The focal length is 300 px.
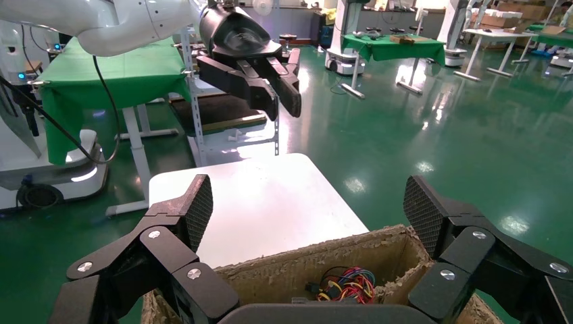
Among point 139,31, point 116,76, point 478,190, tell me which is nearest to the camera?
point 139,31

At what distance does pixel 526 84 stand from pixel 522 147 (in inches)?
109.01

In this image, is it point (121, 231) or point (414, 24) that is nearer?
point (121, 231)

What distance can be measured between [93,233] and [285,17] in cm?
572.4

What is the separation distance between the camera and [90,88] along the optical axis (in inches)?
48.53

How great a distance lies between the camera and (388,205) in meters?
2.118

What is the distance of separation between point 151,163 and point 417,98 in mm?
3471

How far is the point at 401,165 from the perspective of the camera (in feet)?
8.465

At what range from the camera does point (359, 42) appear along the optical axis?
350.3 centimetres

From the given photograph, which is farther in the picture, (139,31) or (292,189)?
(292,189)

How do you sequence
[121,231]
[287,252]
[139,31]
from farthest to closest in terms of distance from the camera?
[121,231] > [139,31] > [287,252]

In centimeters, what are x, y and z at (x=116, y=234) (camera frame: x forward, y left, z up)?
(162.0, 95.4, -38.6)

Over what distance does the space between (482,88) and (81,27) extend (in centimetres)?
540.2

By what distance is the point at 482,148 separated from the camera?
2943 mm

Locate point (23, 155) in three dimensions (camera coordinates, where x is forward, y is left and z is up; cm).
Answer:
(157.2, 142.8, 5.1)

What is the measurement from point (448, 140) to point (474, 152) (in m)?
0.280

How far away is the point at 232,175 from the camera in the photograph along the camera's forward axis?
3.460ft

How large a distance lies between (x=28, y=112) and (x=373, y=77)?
4.425 m

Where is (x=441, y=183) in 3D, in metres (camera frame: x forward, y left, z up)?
(2.414, -1.256, -0.150)

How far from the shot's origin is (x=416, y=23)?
7.477 meters

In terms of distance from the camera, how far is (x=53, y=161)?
1.285 m

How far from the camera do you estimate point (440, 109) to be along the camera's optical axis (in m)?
3.766

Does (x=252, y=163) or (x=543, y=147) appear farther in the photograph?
(x=543, y=147)
